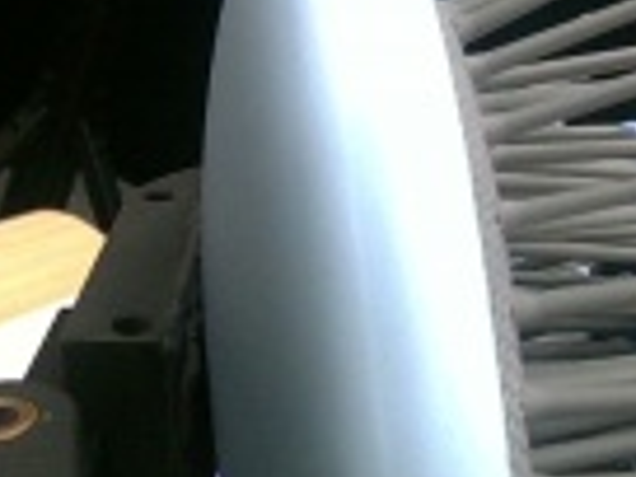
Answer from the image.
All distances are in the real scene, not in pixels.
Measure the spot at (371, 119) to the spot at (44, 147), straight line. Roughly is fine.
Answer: approximately 1.6m
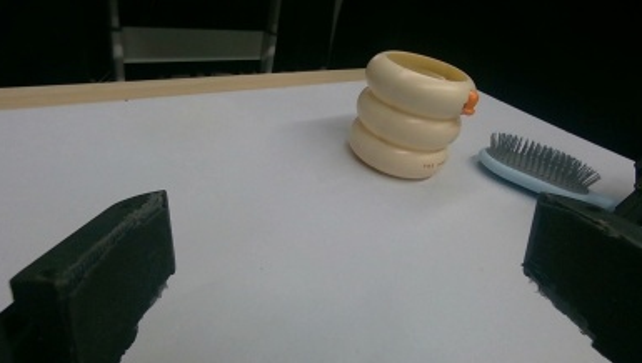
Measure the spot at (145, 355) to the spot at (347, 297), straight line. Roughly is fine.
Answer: approximately 0.1m
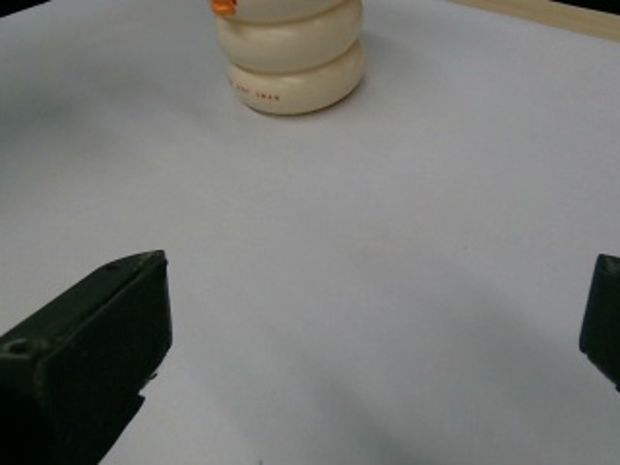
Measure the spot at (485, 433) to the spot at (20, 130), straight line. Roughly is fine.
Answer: approximately 0.4m
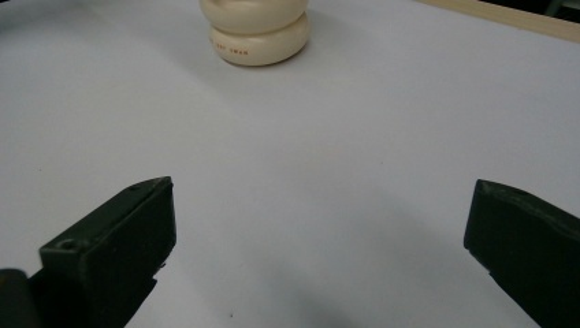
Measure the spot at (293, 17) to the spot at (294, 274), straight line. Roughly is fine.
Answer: approximately 0.2m
